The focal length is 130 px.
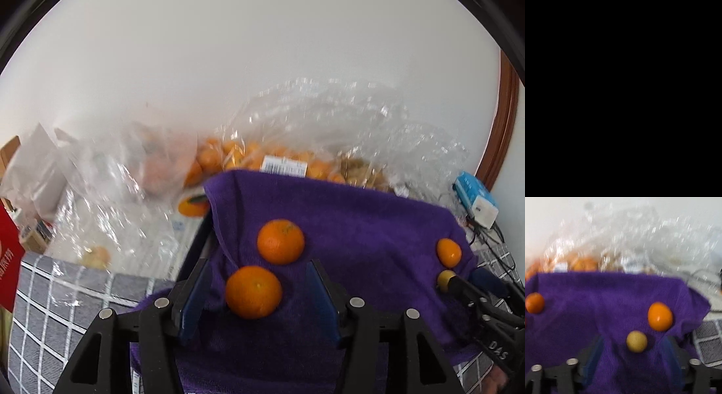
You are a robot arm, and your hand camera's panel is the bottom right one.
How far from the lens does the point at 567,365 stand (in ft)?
0.22

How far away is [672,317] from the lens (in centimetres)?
14.9

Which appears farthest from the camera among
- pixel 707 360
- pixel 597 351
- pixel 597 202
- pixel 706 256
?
pixel 597 202

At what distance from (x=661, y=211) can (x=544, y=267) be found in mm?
343

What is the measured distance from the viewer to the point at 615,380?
11.4 centimetres

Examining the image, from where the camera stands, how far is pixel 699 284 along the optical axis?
23.0 centimetres

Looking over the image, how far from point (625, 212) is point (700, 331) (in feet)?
1.00

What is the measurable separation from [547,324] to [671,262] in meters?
0.27

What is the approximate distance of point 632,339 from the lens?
0.14m

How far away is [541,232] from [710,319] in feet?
1.66

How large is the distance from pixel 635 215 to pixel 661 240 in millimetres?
96

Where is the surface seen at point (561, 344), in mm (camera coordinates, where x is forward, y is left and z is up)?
(153, 87, -66)

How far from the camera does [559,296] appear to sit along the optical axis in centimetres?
23.3

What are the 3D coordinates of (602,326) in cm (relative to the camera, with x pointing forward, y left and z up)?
(17.2, 3.0, -4.3)

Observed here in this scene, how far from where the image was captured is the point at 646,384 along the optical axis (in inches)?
4.27

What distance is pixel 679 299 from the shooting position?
0.17 meters

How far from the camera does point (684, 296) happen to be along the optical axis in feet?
0.55

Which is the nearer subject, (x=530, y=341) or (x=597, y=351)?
(x=597, y=351)

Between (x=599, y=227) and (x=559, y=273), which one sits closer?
(x=559, y=273)

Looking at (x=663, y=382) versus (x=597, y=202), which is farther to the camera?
(x=597, y=202)

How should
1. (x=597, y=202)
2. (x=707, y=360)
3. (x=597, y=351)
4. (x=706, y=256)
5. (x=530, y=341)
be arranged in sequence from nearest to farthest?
(x=597, y=351) → (x=707, y=360) → (x=530, y=341) → (x=706, y=256) → (x=597, y=202)

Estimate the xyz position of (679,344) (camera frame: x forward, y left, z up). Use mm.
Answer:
(121, -60, -52)

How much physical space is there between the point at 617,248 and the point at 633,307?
5.83 inches
